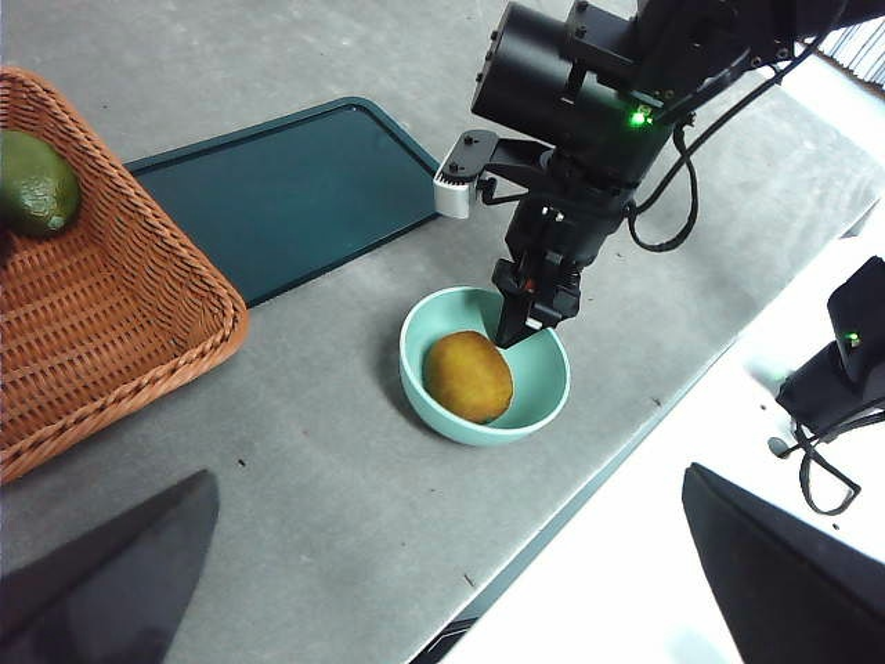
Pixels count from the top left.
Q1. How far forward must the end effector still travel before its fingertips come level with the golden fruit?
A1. 27.9 cm

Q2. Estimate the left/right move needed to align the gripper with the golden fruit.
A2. right: 1.0 cm

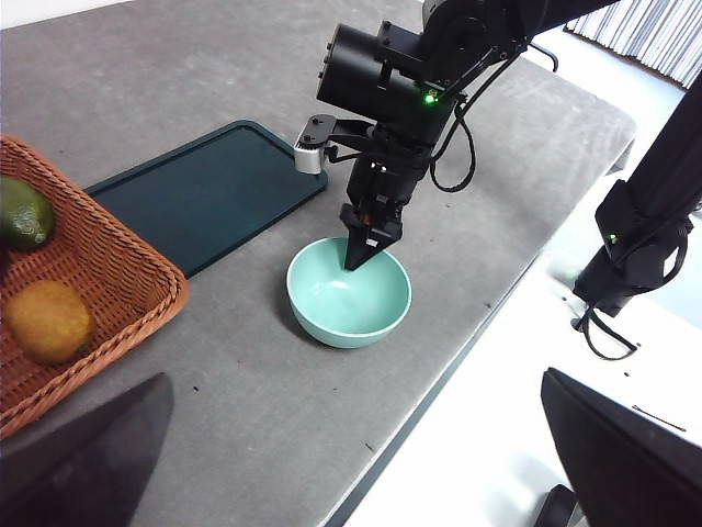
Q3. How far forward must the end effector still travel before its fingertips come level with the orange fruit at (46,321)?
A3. 24.4 cm

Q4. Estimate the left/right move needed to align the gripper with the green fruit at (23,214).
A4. left: 30.2 cm

